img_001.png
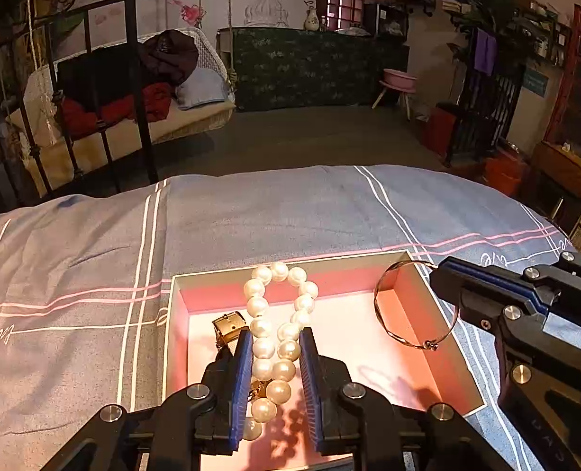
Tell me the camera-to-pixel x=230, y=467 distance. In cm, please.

14.5

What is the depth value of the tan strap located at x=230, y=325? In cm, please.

17.3

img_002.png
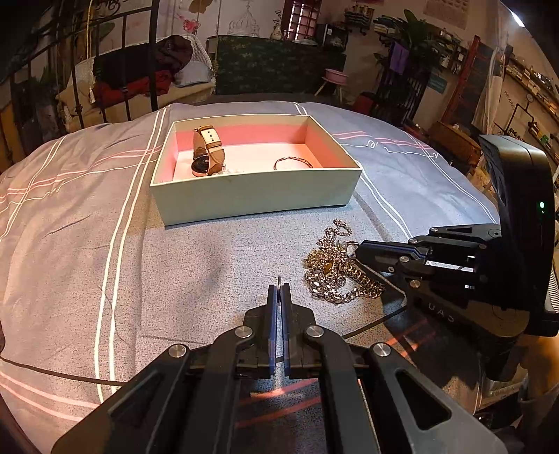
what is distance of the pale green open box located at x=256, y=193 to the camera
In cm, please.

19.0

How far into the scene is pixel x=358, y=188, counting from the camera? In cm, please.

26.3

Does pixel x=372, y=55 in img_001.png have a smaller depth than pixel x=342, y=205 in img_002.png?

no

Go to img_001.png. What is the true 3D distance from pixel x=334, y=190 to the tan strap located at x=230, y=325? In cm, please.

28.0

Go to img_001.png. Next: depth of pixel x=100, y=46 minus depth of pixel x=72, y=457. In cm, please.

110.3

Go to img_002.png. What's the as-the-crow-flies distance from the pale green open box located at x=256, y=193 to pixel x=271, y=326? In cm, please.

13.4

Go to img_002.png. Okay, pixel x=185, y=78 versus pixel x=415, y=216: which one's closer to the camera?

pixel x=415, y=216

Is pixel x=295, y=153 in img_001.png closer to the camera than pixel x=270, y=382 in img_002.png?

no

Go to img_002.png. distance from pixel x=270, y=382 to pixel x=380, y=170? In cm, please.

32.5

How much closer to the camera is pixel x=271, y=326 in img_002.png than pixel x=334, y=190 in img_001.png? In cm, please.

32.7

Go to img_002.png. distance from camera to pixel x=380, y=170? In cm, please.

30.8

